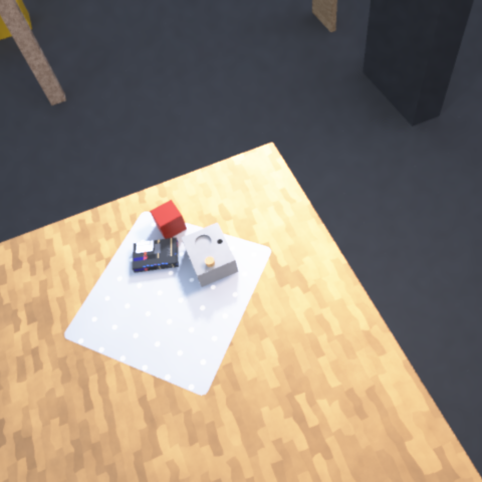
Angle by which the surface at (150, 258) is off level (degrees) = 0
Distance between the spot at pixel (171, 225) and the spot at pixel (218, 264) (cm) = 13.3
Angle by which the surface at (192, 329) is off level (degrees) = 0
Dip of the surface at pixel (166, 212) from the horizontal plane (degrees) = 0
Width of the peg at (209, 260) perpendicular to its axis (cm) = 1.6
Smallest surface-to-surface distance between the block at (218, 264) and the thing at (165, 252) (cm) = 1.4
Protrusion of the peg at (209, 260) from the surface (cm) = 1.0
